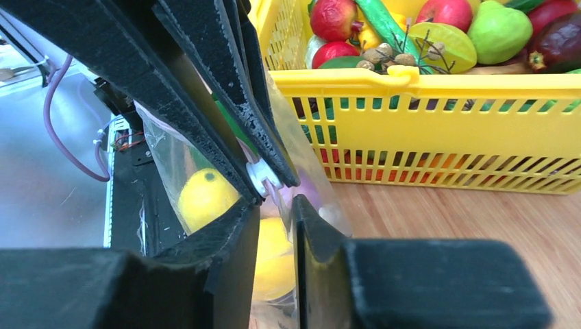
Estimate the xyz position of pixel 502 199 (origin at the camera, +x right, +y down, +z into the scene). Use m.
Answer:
(0.303, 0.052, 0.411)

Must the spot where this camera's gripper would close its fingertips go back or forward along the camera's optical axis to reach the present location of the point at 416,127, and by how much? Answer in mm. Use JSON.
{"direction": "forward", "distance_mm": 151}

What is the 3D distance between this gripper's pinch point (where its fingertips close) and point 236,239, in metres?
0.06

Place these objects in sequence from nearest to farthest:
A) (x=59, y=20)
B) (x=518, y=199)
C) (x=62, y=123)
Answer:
(x=59, y=20)
(x=518, y=199)
(x=62, y=123)

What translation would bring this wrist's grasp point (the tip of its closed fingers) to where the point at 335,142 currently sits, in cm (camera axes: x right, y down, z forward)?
(6.4, -4.2, 20.8)

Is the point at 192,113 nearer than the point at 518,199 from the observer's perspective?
Yes

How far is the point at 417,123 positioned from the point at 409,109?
2.6 cm

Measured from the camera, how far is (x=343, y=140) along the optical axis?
34.4 centimetres

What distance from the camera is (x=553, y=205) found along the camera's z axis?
15.65 inches

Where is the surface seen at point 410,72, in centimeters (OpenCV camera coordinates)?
(9.5, -7.0, 22.7)

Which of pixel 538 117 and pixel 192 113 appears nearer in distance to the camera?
pixel 192 113

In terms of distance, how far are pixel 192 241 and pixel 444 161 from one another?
1.133ft

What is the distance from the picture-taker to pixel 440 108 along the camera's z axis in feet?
0.88

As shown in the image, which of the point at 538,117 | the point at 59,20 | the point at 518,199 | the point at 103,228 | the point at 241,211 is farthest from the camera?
the point at 103,228

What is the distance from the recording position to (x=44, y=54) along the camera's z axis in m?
0.70

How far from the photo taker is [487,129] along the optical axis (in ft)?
0.94

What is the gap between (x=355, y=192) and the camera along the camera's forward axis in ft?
1.47

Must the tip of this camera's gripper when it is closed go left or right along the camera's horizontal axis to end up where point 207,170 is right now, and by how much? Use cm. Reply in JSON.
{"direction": "left", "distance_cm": 3.6}

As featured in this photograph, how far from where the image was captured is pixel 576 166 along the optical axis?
0.33m

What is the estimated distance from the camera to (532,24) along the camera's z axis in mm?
396

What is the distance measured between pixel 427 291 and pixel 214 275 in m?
0.05

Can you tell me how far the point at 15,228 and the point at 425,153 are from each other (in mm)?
659

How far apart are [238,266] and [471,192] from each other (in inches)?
16.94

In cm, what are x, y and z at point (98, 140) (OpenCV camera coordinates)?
(-37.4, -4.5, 57.6)

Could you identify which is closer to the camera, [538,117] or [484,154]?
[538,117]

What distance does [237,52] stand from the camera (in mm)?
87

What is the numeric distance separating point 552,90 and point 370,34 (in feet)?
0.91
